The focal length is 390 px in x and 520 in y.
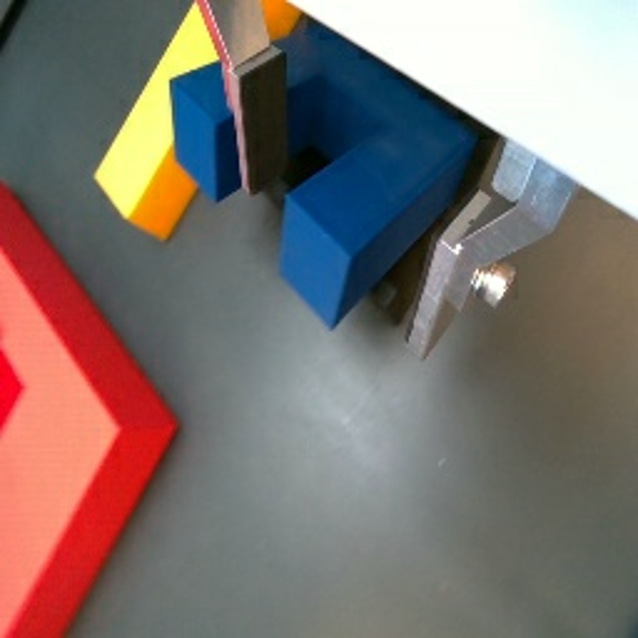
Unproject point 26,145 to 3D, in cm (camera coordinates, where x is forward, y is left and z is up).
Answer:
(32.2, 23.8, 11.0)

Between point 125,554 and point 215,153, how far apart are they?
0.670 feet

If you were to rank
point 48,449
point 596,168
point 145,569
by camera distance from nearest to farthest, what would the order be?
point 596,168
point 48,449
point 145,569

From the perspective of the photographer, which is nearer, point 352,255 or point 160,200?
point 352,255

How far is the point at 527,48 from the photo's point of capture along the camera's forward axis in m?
0.062

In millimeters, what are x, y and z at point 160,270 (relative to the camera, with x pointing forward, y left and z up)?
(267, 103, 27)

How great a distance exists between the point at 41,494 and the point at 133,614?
0.275 feet

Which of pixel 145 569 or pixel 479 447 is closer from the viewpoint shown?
pixel 479 447

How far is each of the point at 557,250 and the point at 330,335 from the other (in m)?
0.123

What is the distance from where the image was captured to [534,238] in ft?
0.316

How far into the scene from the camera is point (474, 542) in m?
0.193

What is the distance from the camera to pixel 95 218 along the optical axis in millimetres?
290

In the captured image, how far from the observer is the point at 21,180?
0.319 m

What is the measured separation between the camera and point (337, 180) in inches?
5.90

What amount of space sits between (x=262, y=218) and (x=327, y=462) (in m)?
0.120

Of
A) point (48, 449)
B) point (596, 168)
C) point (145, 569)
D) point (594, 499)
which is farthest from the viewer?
point (145, 569)

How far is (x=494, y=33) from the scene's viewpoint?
65 millimetres

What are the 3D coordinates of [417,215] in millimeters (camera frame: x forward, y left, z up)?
(165, -45, 34)

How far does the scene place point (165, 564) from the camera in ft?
0.790

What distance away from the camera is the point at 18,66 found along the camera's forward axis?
1.104ft

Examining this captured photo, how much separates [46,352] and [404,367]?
20.1 cm

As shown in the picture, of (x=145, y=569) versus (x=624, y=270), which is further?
(x=145, y=569)

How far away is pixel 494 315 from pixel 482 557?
91mm
